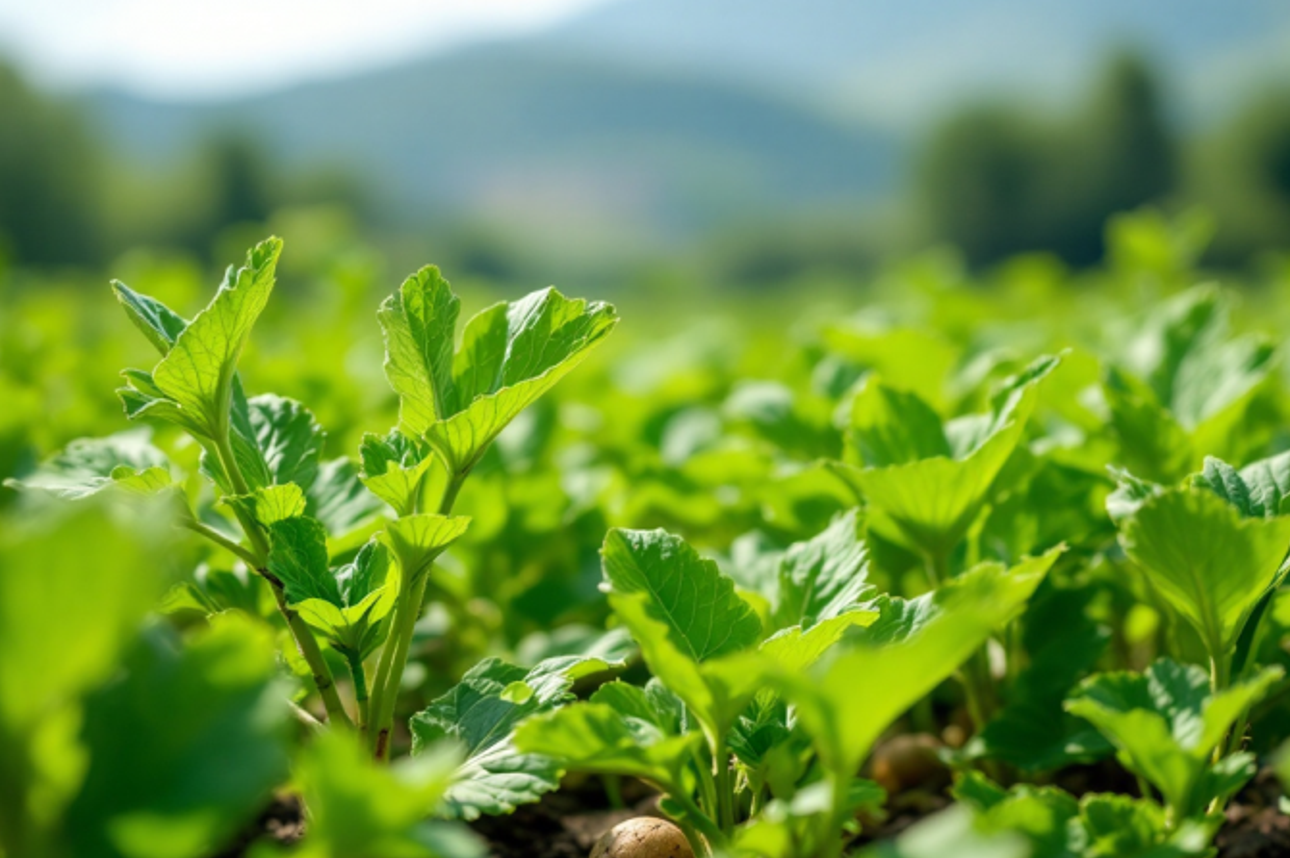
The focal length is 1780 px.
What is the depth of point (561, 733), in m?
0.75
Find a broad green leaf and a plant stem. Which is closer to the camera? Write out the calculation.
Broad green leaf: at (903, 664), depth ≈ 67.7 cm
Plant stem: at (393, 664), depth ≈ 86.1 cm
Depths: 67.7 < 86.1
Closer to the camera: broad green leaf
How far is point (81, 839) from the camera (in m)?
0.66
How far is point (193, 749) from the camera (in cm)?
66.4
